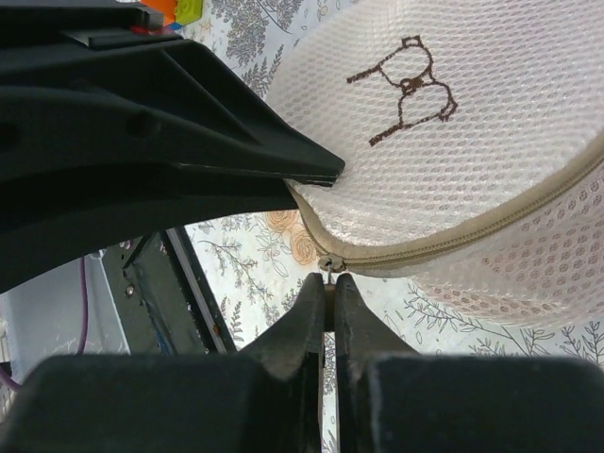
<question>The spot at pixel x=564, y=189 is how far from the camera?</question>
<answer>12.2 cm</answer>
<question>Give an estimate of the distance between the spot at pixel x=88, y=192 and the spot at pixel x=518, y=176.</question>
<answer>13.5 cm</answer>
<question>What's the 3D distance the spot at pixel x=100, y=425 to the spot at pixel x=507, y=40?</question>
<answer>17.8 cm</answer>
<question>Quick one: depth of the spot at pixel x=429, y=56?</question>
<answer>16.7 cm</answer>
